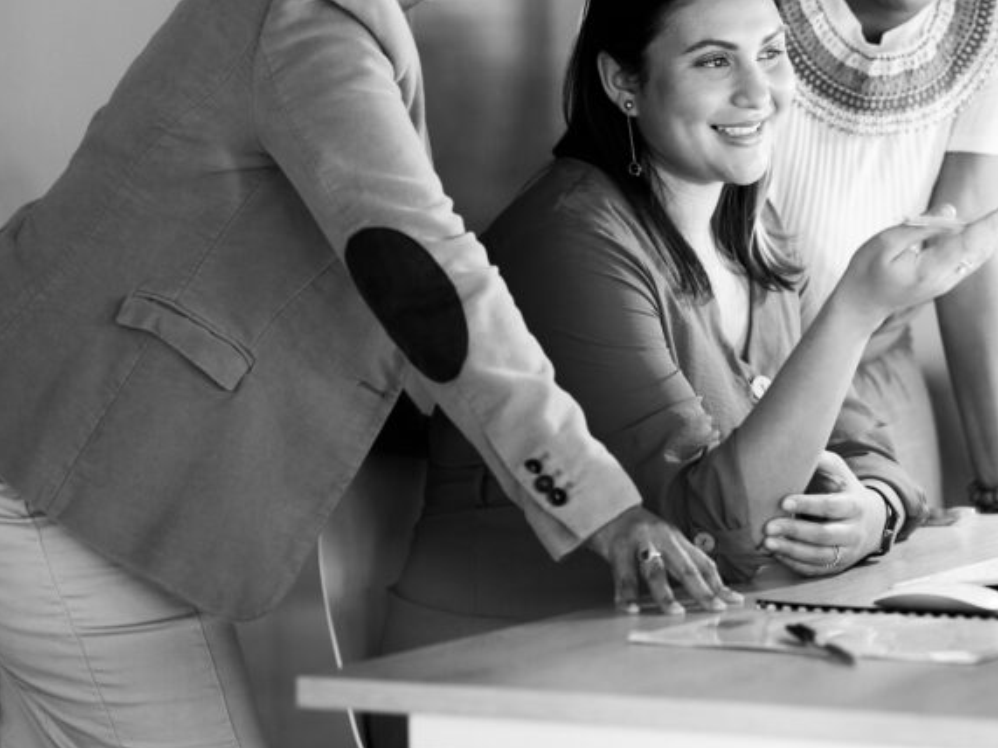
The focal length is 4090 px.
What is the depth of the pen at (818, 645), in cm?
319.5
